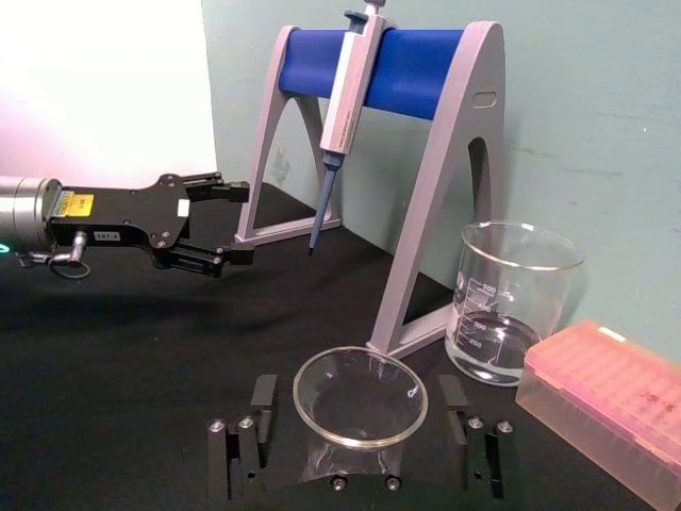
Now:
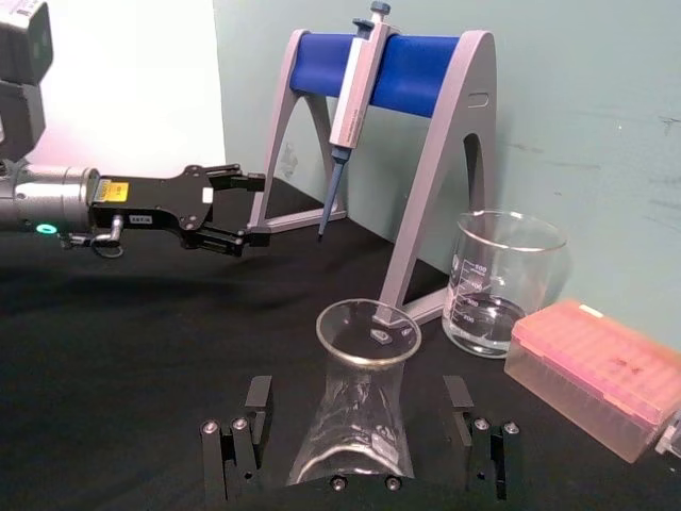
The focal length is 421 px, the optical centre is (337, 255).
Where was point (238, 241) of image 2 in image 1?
[217, 259]
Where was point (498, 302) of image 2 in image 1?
[507, 322]
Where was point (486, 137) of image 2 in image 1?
[494, 141]
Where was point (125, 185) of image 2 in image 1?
[89, 197]
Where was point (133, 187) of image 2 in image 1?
[99, 200]
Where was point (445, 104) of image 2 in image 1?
[448, 105]
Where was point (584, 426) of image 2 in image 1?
[610, 469]
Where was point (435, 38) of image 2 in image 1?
[437, 32]
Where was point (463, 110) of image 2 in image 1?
[468, 111]
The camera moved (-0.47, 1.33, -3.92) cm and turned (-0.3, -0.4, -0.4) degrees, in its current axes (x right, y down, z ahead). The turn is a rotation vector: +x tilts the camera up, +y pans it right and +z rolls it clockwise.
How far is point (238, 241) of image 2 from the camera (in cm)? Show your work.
Same point in image 1: (217, 259)
Lens distortion: small
With the camera's turn undone = (217, 259) rotated by (0.3, 0.4, 0.4) degrees = (220, 256)
Parallax in x = 220 - 238 = -18 px
Pixels from centre = 220 - 337 = -117 px
Depth = (focal length × move right - pixels from centre × move ahead) / parallax = (421 × (-0.47) - (-117) × (-3.92)) / (-18) = (-197.87 - 458.64) / (-18) = -656.51 / (-18) = 36.5 cm
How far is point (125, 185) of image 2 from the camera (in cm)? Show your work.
Same point in image 1: (89, 197)
Lens distortion: small
With the camera's turn undone = (89, 197) rotated by (0.3, 0.4, 0.4) degrees = (93, 193)
Parallax in x = 93 - 125 = -32 px
Pixels from centre = 93 - 337 = -244 px
Depth = (focal length × move right - pixels from centre × move ahead) / parallax = (421 × (-0.47) - (-244) × (-3.92)) / (-32) = (-197.87 - 956.48) / (-32) = -1154.35 / (-32) = 36.1 cm
